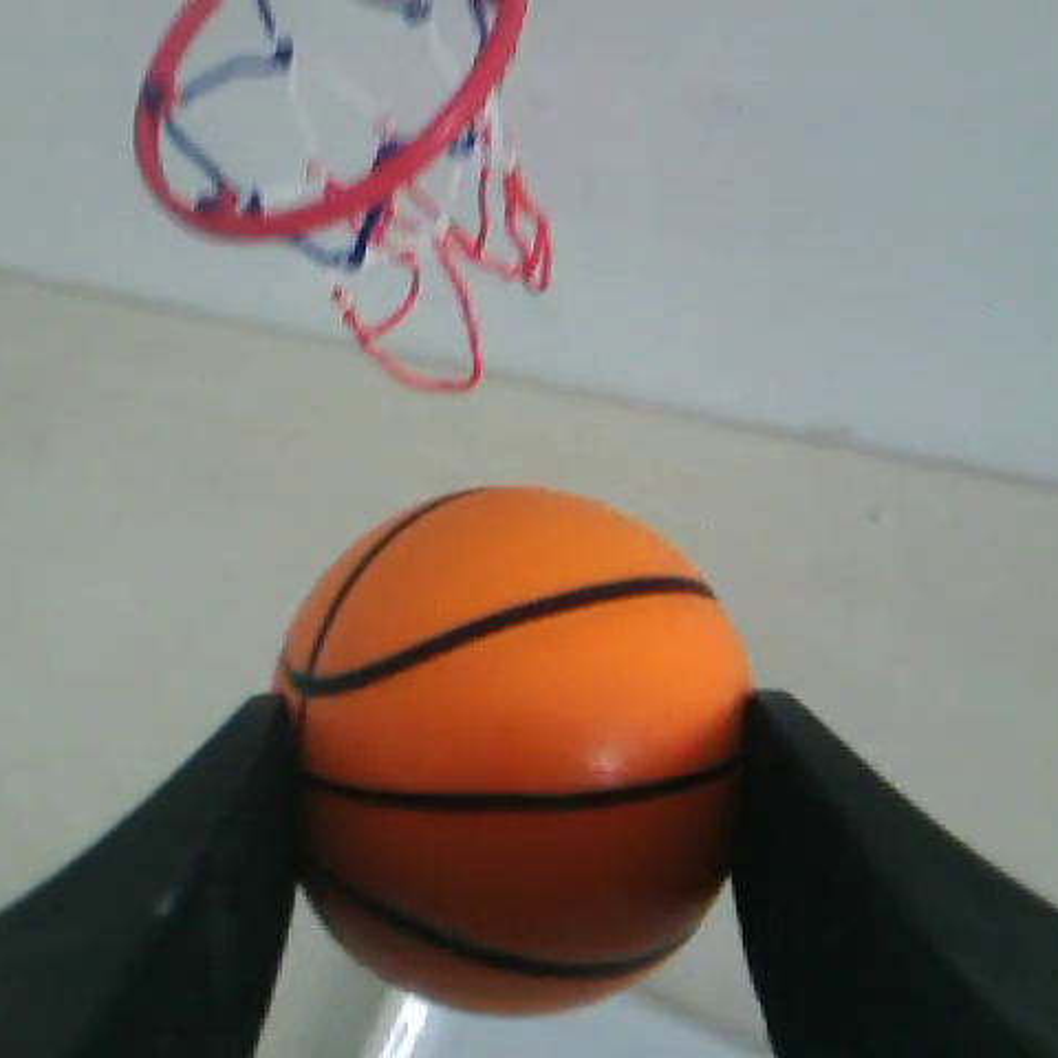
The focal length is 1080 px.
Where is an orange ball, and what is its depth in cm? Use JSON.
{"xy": [514, 677], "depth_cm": 10.0}
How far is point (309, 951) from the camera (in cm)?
37.1
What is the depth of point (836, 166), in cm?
31.2
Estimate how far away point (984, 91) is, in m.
0.273
